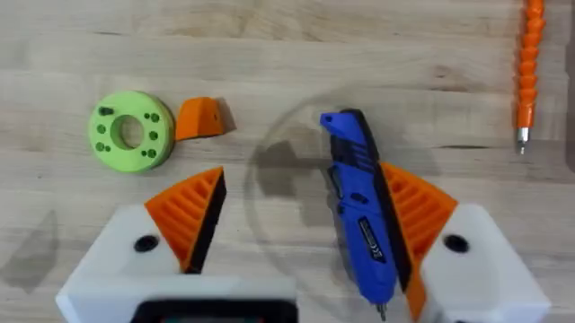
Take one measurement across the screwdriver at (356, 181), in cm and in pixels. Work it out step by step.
Actual span: about 19.7 cm
Endpoints: (336, 112), (390, 298)
Span in the image = sqrt((390 - 336)^2 + (298 - 112)^2) = 194 px
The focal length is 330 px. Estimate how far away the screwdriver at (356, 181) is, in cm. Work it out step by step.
Depth = focal length * actual span / span in the image = 330 * 19.7 / 194 = 33.5 cm
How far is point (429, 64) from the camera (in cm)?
34.8
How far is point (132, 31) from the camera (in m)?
0.360
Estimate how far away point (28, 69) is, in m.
0.371
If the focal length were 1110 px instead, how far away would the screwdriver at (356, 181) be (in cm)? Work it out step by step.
Depth = focal length * actual span / span in the image = 1110 * 19.7 / 194 = 112.7 cm
